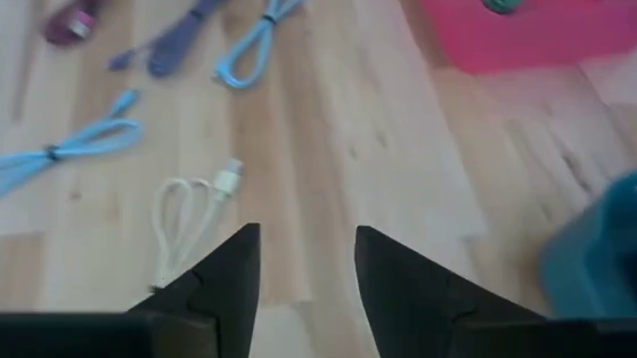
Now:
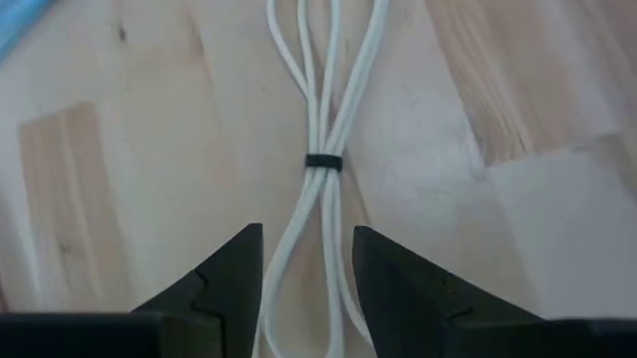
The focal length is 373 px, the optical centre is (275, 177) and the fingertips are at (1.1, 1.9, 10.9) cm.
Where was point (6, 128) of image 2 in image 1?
out of view
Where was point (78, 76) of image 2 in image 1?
[42, 215]
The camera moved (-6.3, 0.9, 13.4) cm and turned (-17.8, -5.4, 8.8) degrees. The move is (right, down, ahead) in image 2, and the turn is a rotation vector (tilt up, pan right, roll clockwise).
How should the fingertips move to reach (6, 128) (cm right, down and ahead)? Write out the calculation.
Same point in image 1: out of view, so can't triangulate
Estimated depth: about 17.3 cm
Right of the camera = (x - centre x) * depth / focal length = (6 - 275) * 17.3 / 373 = -12.5 cm
Down from the camera = (y - centre y) * depth / focal length = (128 - 177) * 17.3 / 373 = -2.3 cm
Offset = (right, down, depth) - fingertips = (-12.5, -2.3, 17.3) - (1.1, 1.9, 10.9) = (-13.6, -4.2, 6.4) cm
Between the fingers? no
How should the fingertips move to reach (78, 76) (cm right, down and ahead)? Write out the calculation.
Same point in image 1: (42, 215)
Lens distortion: small
With the camera's turn undone = (42, 215) rotated by (17.8, 5.4, -8.8) degrees = (87, 131)
Disparity in y = 131 - 76 = 55 px
Pixels from centre = 131 - 177 = -46 px
Depth = (focal length * move down - pixels from centre * move ahead) / disparity = (373 * 0.9 - (-46) * 13.4) / 55 = (335.7 - (-616.4)) / 55 = 952.1 / 55 = 17.3 cm
Right of the camera = (x - centre x) * depth / focal length = (78 - 275) * 17.3 / 373 = -9.1 cm
Down from the camera = (y - centre y) * depth / focal length = (76 - 177) * 17.3 / 373 = -4.7 cm
Offset = (right, down, depth) - fingertips = (-9.1, -4.7, 17.3) - (1.1, 1.9, 10.9) = (-10.2, -6.6, 6.4) cm
Between the fingers? no
